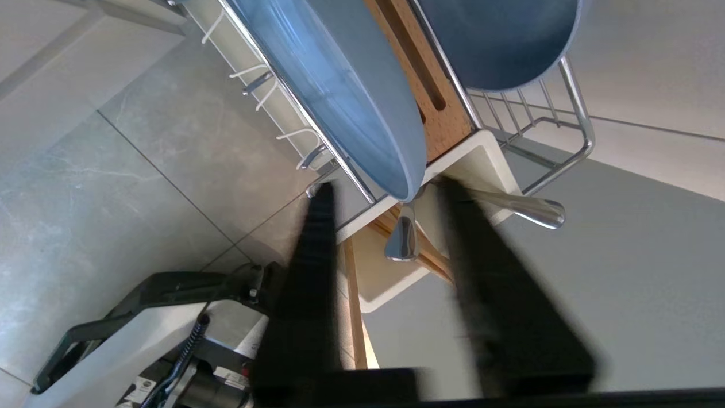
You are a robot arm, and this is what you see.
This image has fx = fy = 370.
Query: Work out which of the slotted wooden strip at x=429, y=84 and pixel x=103, y=85 is closer to the camera.
Result: slotted wooden strip at x=429, y=84
Query: If I'm looking through this camera, how far away is pixel x=19, y=360? In cm, please.
Result: 90.6
Query: I'm trying to figure out if pixel x=36, y=260 or pixel x=51, y=19 is closer to the camera. Which?
Result: pixel x=51, y=19
Query: Give me the range from the camera to pixel x=36, y=218. In cm, please.
Result: 78.6
Query: Camera distance of pixel x=155, y=157? In cm, please.
Result: 78.3
Query: Next, the distance between the slotted wooden strip at x=429, y=84 and pixel x=36, y=218. In cm, please.
Result: 92.7
Query: How far does the camera sit from pixel x=264, y=128? In cm, please.
Result: 80.6
